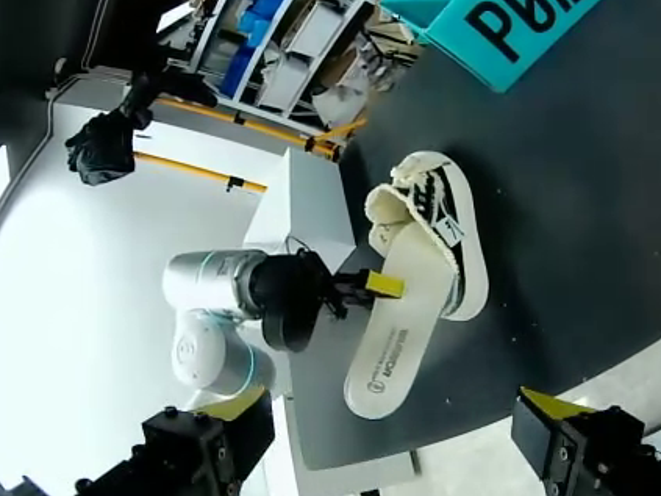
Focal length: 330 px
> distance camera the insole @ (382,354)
Approximately 31.1cm.
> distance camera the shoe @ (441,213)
Approximately 37.4cm.
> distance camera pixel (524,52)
Approximately 33.2cm.
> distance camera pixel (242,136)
Approximately 239.8cm.
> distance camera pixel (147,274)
Approximately 158.5cm.
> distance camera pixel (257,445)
Approximately 9.8cm.
